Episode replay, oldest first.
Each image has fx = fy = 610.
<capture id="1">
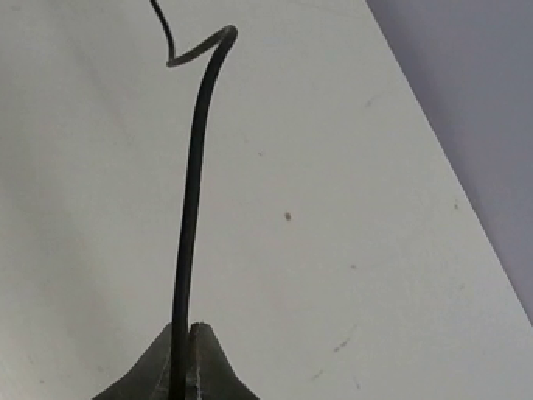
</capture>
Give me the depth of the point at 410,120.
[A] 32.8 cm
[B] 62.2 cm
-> B
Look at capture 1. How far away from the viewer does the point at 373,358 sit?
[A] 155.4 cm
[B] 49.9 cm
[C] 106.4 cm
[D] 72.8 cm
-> B
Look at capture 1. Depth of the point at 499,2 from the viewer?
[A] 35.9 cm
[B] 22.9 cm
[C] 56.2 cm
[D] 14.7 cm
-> C
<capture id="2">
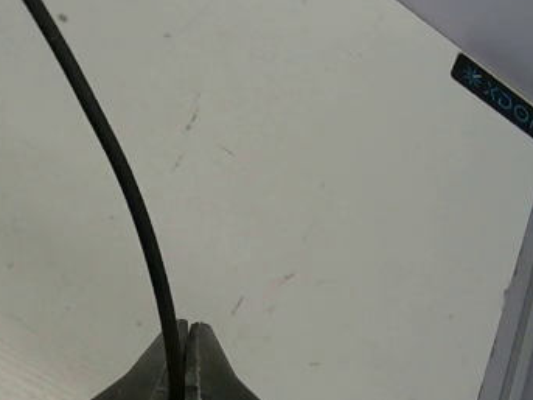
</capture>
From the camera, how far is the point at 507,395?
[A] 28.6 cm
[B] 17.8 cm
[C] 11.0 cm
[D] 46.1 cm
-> D
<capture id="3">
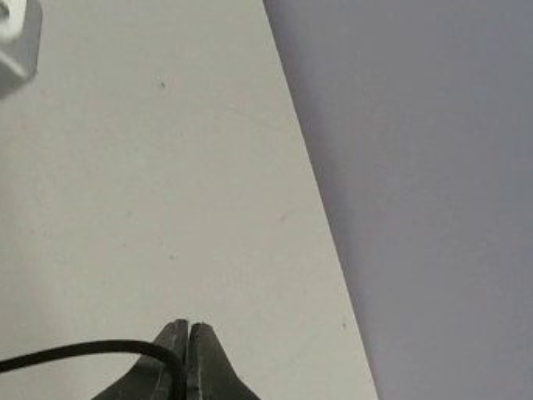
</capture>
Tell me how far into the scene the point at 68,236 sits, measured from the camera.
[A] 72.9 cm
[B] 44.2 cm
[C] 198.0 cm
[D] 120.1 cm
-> B
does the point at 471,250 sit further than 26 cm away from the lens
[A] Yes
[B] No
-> A
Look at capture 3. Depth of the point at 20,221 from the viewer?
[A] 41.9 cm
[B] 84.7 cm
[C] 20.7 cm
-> A
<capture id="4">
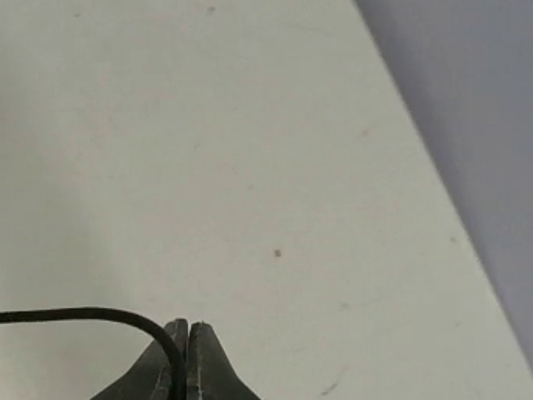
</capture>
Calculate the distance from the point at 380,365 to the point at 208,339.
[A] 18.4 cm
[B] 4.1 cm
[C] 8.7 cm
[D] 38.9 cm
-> D
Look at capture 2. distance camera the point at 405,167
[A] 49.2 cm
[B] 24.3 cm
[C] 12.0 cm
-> A
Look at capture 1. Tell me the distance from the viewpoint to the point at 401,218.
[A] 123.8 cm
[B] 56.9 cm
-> B
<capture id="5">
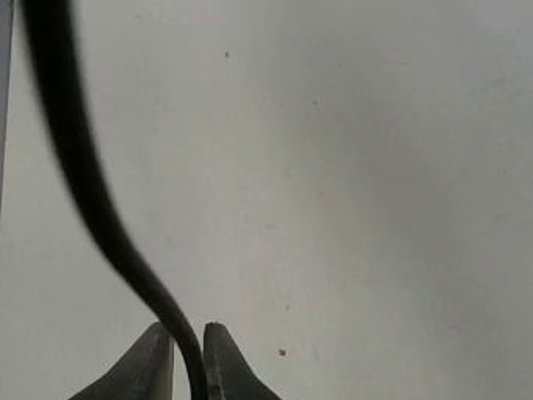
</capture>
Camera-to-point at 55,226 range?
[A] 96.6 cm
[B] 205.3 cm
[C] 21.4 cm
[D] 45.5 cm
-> D
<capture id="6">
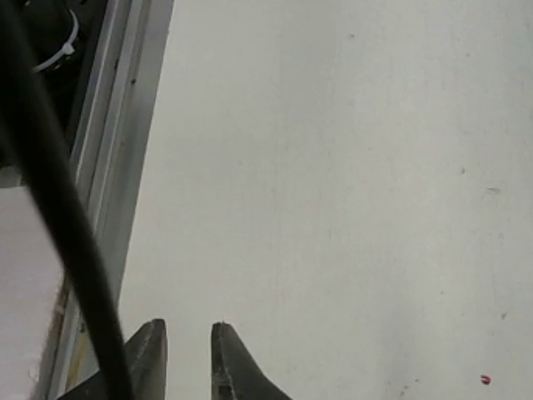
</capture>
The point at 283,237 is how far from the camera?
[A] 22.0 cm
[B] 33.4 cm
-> B
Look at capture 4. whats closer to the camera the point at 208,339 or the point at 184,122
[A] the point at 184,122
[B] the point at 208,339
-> B
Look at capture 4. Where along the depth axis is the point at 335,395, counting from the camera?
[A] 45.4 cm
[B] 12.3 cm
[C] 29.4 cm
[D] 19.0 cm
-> A
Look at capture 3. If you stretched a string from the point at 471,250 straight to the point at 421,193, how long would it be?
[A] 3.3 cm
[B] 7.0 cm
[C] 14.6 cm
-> B
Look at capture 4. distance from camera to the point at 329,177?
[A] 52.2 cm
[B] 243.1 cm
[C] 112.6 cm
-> A
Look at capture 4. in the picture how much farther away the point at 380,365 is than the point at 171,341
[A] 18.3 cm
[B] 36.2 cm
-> B
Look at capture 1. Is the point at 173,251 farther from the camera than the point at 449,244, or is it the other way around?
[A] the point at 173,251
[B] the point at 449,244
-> B
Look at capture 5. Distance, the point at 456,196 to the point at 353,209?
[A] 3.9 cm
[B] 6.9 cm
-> B
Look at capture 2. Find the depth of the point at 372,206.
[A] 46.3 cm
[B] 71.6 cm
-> A
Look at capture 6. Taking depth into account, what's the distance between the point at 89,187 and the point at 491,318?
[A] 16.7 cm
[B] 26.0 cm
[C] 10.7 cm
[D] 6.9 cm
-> B
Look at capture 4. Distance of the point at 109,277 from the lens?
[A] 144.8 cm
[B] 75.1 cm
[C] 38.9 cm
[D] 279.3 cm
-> C
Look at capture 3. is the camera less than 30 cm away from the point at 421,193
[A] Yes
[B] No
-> B
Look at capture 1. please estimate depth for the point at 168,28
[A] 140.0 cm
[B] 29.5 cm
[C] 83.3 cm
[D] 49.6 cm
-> D
